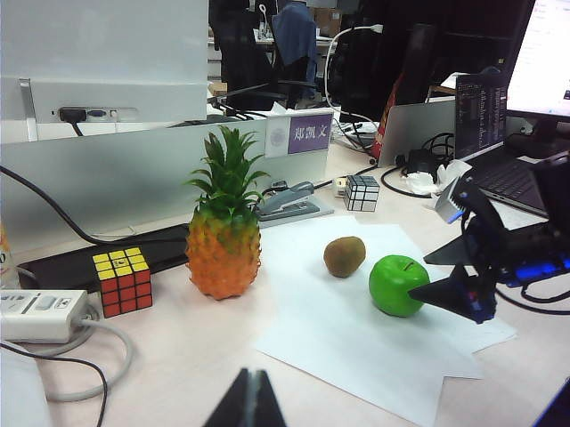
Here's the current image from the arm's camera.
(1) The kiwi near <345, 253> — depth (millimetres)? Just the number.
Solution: 597
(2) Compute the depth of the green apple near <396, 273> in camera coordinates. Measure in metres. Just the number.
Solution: 0.524
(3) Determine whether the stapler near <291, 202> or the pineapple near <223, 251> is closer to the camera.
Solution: pineapple
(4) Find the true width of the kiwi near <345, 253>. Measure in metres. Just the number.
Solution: 0.066
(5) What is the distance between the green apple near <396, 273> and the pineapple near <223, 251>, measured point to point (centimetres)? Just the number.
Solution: 22.5
